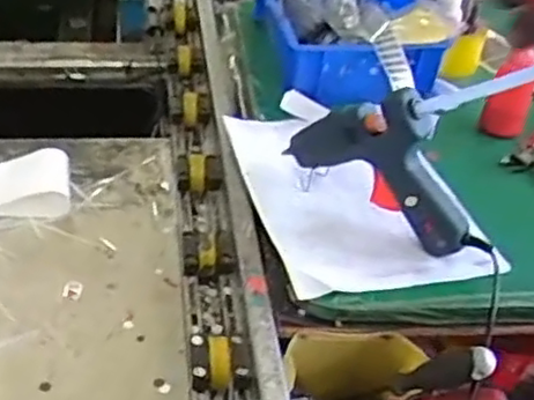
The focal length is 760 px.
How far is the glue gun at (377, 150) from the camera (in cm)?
72.8
